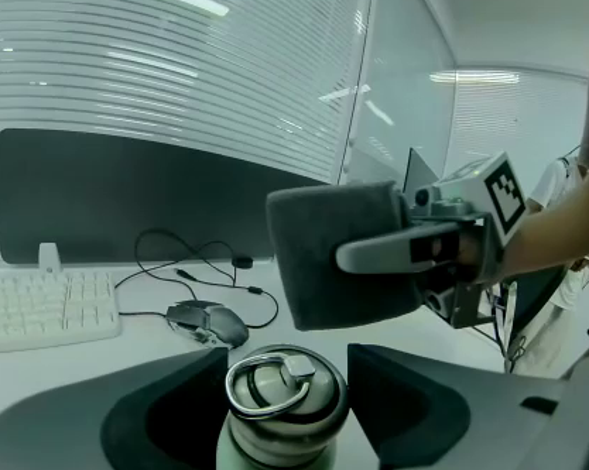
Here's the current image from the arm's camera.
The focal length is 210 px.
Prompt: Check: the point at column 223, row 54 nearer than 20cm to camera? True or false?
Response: False.

